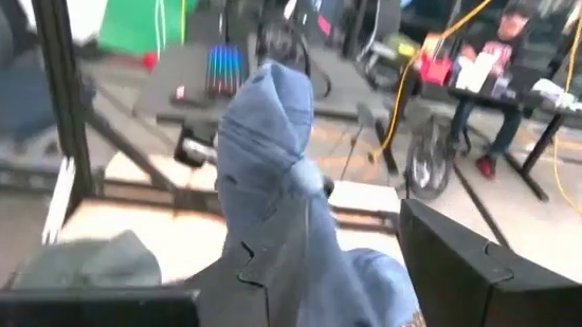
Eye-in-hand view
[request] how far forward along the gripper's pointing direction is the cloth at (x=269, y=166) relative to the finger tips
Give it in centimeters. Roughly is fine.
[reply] 7
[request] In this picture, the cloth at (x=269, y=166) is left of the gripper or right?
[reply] left
